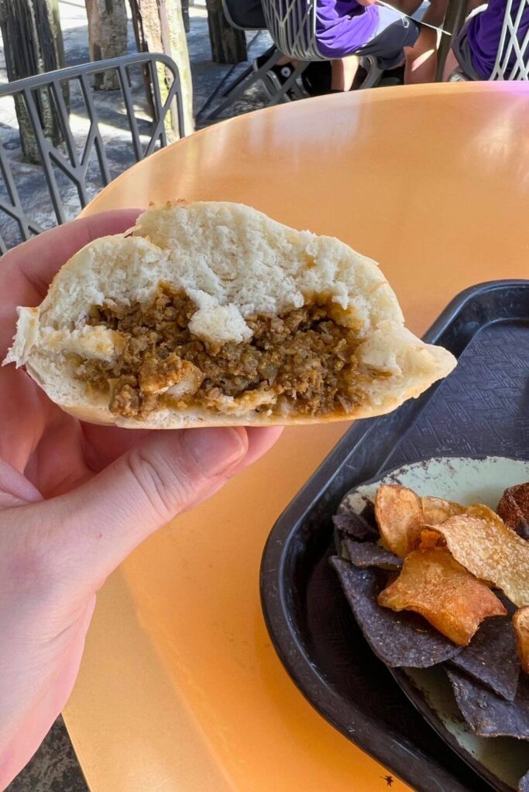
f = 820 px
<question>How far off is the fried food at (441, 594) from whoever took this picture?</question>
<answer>Roughly 30.4 cm.</answer>
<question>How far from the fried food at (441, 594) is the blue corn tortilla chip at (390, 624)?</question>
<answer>That's roughly 2.2 cm.</answer>
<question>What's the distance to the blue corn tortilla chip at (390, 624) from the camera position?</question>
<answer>The camera is 30.3 cm from the blue corn tortilla chip at (390, 624).</answer>
